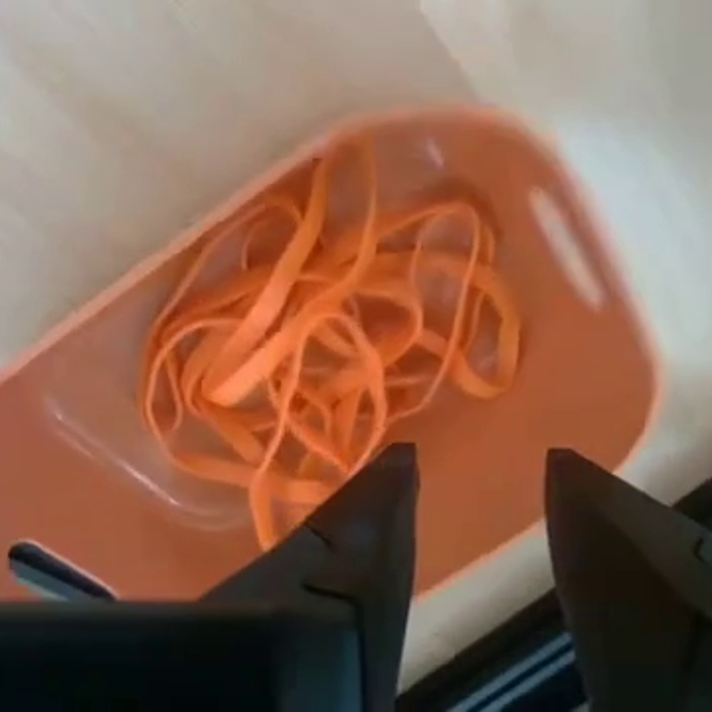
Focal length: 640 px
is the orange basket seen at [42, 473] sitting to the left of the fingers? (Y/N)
Y
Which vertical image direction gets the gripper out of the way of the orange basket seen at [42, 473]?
up
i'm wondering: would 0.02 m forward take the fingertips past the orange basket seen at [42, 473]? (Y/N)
N
